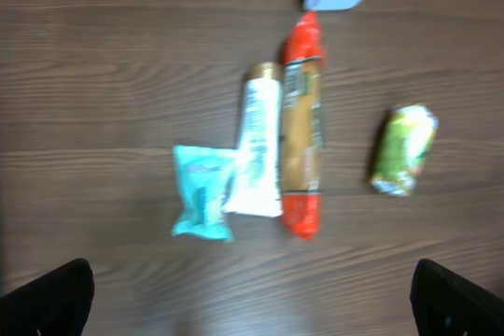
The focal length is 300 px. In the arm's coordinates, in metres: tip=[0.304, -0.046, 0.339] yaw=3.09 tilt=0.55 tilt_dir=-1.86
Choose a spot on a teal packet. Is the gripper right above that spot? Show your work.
Teal packet: pixel (205, 164)
Spot straight below the gripper: (211, 212)
Error right in the image ≈ -0.008 m
Error up in the image ≈ 0.065 m
Image right, in the arm's axes = (cos(yaw), sin(yaw)) = (cos(3.09), sin(3.09)) = (-0.999, 0.052)
Image up, in the arm's axes = (-sin(yaw), cos(yaw)) = (-0.052, -0.999)
Move = error right · image right + error up · image up = -0.008 · (-0.999, 0.052) + 0.065 · (-0.052, -0.999) = (0.005, -0.065) m
Target = tip + move = (0.304, -0.046) + (0.005, -0.065) = (0.309, -0.111) m
Distance to move = √(0.005² + (-0.065)²) = 0.065 m
Lined up (within 0.02 m)? 0.065 ≥ 0.02, so no
